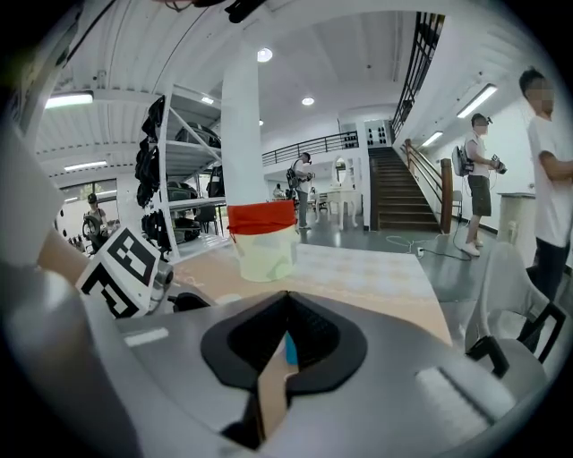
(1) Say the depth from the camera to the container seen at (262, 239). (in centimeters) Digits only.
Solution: 29.8
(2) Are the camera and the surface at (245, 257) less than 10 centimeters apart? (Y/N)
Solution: N
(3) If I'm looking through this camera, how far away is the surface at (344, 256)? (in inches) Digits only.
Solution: 16.4
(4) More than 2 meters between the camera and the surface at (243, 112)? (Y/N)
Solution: N
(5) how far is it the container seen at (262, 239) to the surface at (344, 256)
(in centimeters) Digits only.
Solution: 27.4
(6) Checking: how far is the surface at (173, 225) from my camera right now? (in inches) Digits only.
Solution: 45.5
